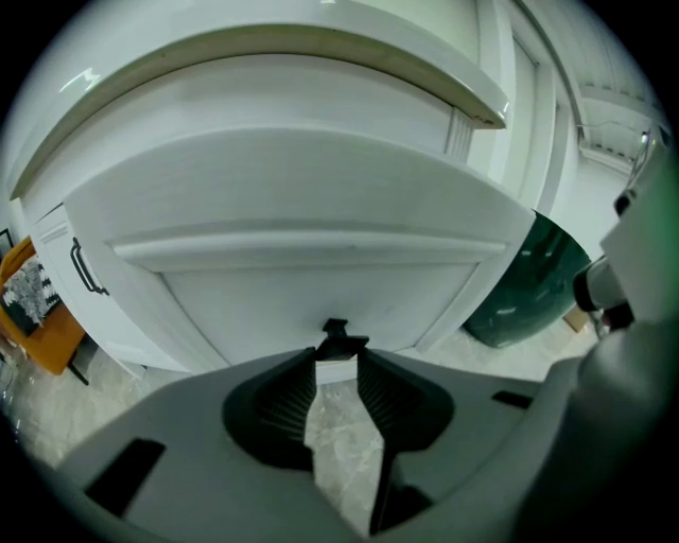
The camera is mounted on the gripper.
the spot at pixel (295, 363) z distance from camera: 7.3 centimeters.
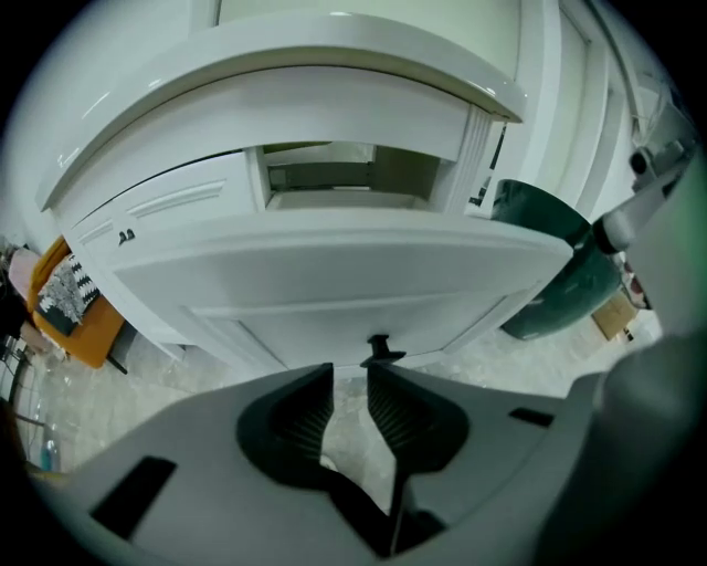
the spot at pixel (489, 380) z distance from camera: 54.3 centimeters.
